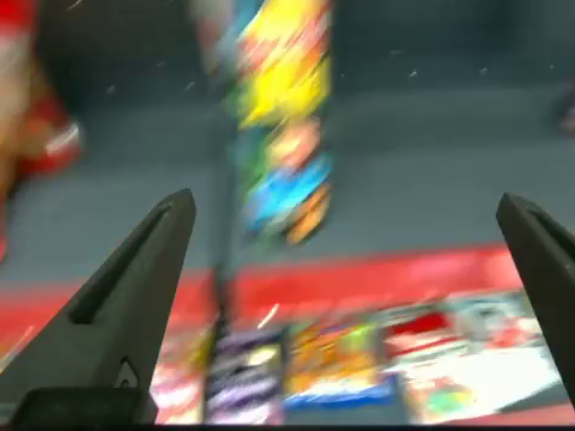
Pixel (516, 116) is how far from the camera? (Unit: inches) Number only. 18.0
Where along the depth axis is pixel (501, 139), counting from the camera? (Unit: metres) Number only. 0.417
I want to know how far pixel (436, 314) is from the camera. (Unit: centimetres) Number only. 67.0
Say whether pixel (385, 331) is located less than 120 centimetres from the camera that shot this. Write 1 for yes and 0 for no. 1
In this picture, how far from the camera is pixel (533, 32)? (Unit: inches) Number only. 19.4
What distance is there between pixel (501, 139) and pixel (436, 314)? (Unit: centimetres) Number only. 36.3
